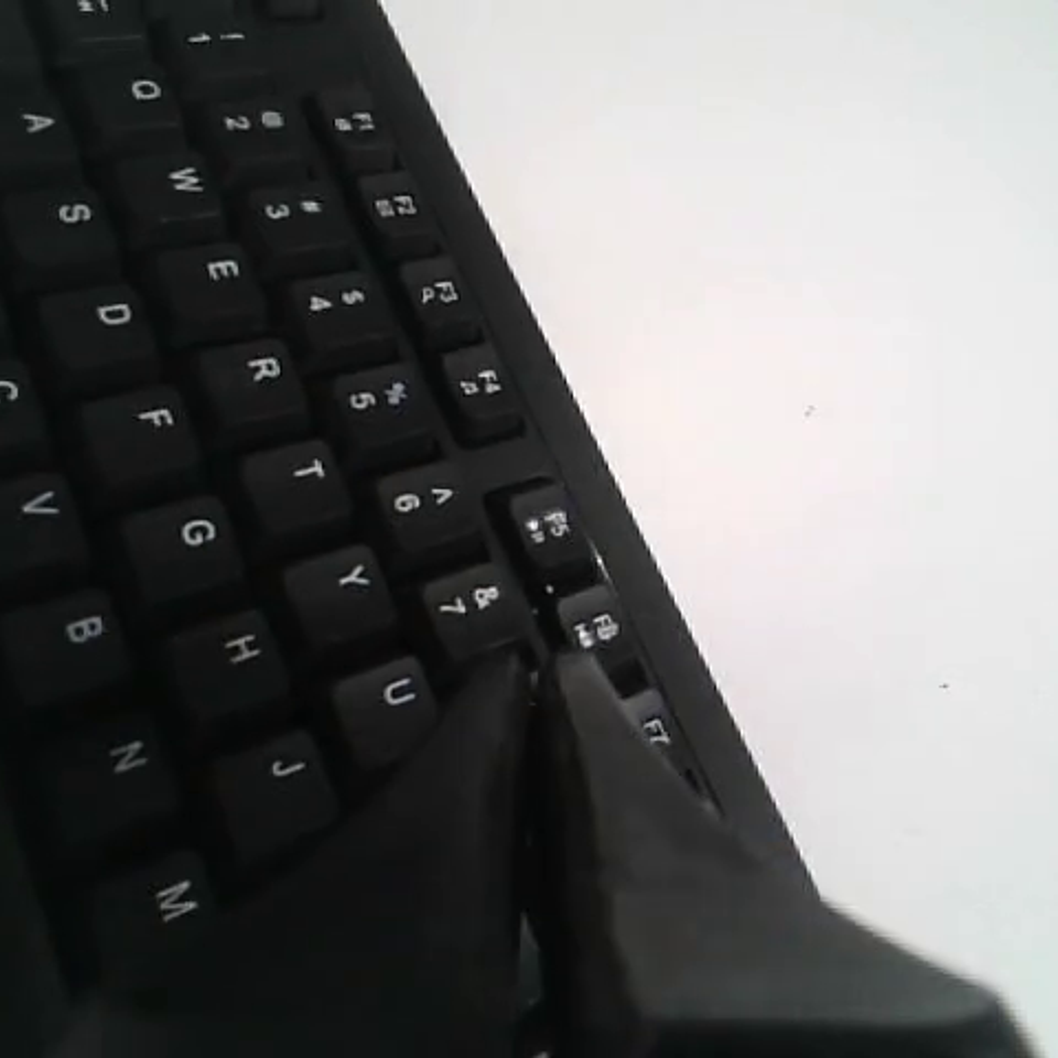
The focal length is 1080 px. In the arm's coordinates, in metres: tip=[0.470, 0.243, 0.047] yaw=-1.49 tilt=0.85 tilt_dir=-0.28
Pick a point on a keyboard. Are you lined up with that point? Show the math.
Keyboard: pixel (208, 452)
Spot straight below the gripper: (369, 845)
Error right in the image ≈ -0.036 m
Error up in the image ≈ 0.054 m
Image right, in the arm's axes = (cos(yaw), sin(yaw)) = (cos(-1.49), sin(-1.49)) = (0.081, -0.997)
Image up, in the arm's axes = (-sin(yaw), cos(yaw)) = (0.997, 0.081)
Move = error right × image right + error up × image up = -0.036 × (0.081, -0.997) + 0.054 × (0.997, 0.081) = (0.051, 0.040) m
Goal = tip + move = (0.470, 0.243) + (0.051, 0.040) = (0.521, 0.283) m
Distance to move = √(0.051² + 0.040²) = 0.065 m
Lined up (within 0.02 m)? 0.065 ≥ 0.02, so no
